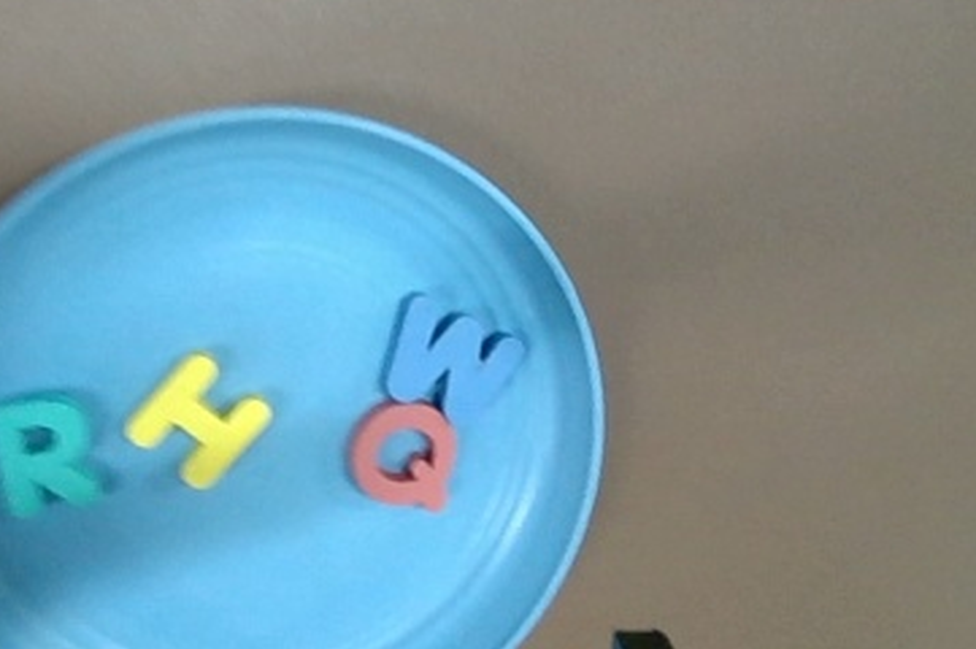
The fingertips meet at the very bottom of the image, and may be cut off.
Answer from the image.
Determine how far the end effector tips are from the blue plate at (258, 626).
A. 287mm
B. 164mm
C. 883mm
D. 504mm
B
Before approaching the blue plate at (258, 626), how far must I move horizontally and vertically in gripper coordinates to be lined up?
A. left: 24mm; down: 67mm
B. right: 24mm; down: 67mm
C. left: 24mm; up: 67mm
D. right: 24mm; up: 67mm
A
